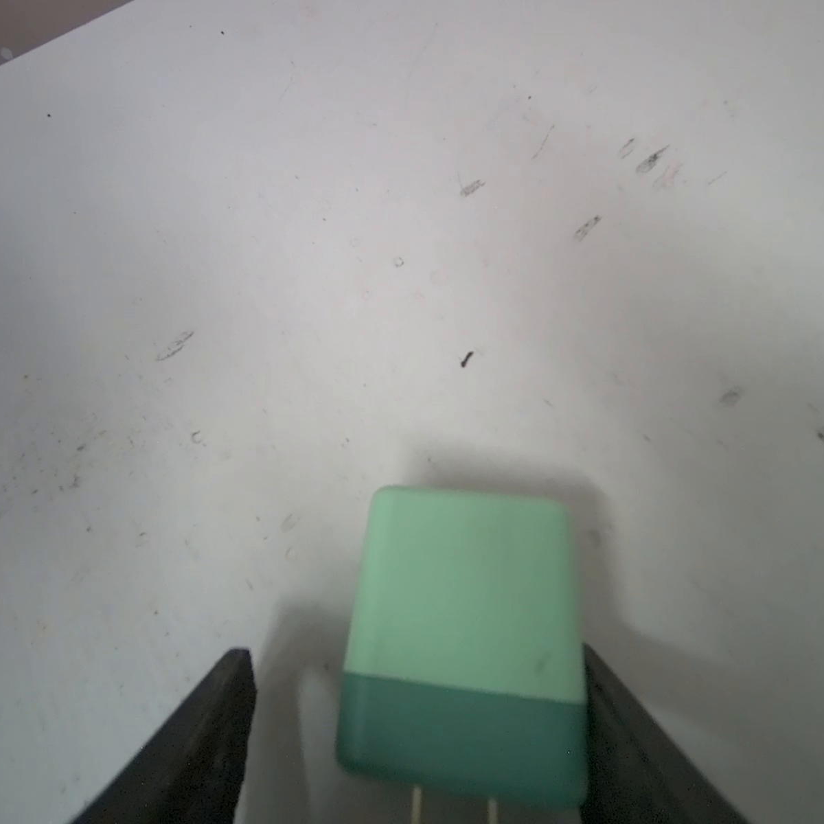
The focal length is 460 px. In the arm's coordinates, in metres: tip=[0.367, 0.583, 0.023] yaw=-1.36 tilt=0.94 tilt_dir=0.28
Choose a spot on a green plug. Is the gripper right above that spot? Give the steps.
Green plug: at (463, 643)
Spot straight below the gripper: (403, 668)
Gap right in the image ≈ 0.012 m
Gap up in the image ≈ 0.004 m
Image right, in the arm's axes = (cos(yaw), sin(yaw)) = (cos(-1.36), sin(-1.36)) = (0.209, -0.978)
Image up, in the arm's axes = (-sin(yaw), cos(yaw)) = (0.978, 0.209)
Move = gap right * image right + gap up * image up = 0.012 * (0.209, -0.978) + 0.004 * (0.978, 0.209) = (0.006, -0.011) m
New position = tip + move = (0.367, 0.583) + (0.006, -0.011) = (0.373, 0.572) m
Length of the move = sqrt(0.006^2 + (-0.011)^2) = 0.013 m
Lined up (within 0.02 m)? 0.013 < 0.02, so yes
